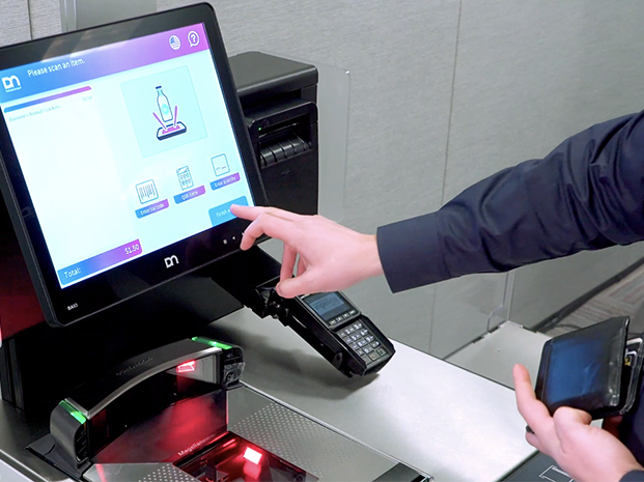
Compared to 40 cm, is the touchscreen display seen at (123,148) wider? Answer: no
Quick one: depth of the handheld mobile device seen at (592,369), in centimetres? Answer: Around 148.5 cm.
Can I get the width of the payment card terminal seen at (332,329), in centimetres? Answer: Probably around 7.9 cm.
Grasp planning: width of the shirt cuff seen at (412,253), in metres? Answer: Roughly 0.086 m.
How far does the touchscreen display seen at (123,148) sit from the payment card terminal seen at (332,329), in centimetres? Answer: roughly 39.7 cm
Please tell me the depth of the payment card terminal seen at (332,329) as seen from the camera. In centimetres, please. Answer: Its depth is about 180.3 cm.
